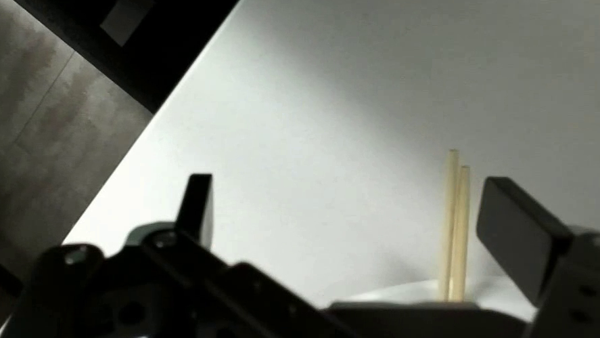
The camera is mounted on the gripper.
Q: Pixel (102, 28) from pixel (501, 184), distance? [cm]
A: 105.7
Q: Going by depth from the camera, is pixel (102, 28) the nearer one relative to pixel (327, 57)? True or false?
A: false
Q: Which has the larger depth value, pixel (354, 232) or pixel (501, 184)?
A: pixel (354, 232)
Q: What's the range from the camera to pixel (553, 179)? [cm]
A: 26.5
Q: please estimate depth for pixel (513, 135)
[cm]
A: 26.2
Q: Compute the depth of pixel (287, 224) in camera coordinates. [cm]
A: 28.0
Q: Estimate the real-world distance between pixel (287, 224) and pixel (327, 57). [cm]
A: 9.4
